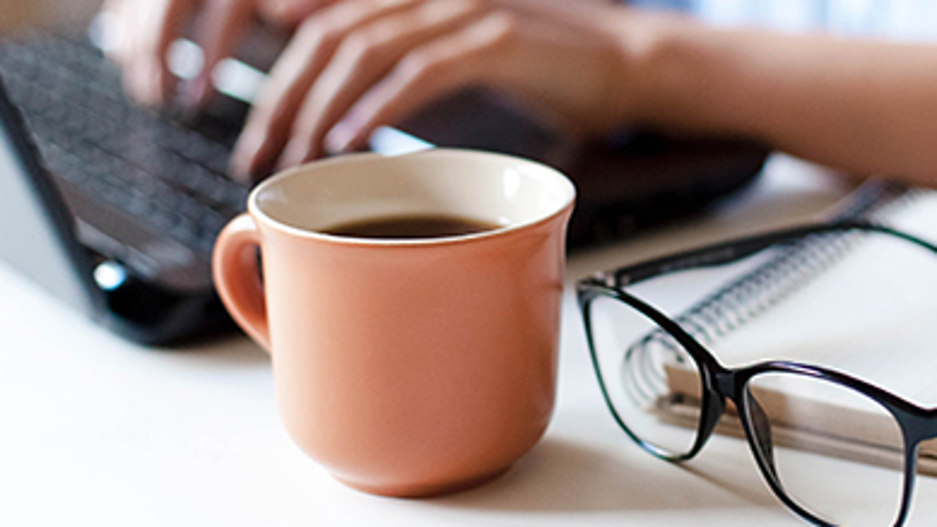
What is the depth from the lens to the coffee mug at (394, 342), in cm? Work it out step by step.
Edge pixels: (213, 281), (563, 281)
True size parallel to the image plane ~ 10.4 cm
Apparent size = 563 - 213 = 350 px
Focal length ~ 1490 px
Depth = focal length * true size / apparent size = 1490 * 10.4 / 350 = 44.3 cm
